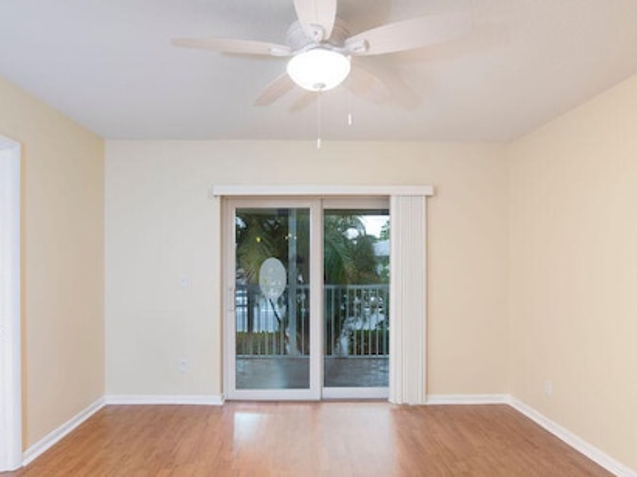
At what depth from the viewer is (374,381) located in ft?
14.9

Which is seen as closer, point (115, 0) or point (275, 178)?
point (115, 0)

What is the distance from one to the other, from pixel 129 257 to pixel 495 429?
3.44 metres

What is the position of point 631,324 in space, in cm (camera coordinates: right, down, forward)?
(188, 52, 287)

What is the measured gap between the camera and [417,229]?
4.36 meters

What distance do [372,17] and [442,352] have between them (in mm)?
3130

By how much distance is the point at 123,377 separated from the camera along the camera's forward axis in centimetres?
422

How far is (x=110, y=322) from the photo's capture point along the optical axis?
4237mm

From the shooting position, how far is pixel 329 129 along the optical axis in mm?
3985

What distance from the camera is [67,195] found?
11.9 feet

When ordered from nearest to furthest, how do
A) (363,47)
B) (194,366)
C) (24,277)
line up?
(363,47)
(24,277)
(194,366)

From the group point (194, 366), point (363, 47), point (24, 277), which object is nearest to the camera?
point (363, 47)

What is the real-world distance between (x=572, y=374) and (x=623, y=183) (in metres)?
1.39

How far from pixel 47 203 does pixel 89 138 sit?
0.91 metres

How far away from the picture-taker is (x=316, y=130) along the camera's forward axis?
4021 millimetres

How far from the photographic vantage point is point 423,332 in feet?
14.2

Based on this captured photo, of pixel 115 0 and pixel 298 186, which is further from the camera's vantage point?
pixel 298 186

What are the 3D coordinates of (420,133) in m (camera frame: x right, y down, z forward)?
(0.88, -0.89, 4.16)

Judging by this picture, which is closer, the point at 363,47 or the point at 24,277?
the point at 363,47

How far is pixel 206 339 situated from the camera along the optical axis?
4.26m

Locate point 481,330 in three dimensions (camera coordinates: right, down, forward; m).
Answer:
(1.51, 0.87, 4.41)

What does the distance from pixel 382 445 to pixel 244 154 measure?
273cm

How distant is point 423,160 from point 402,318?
4.84ft
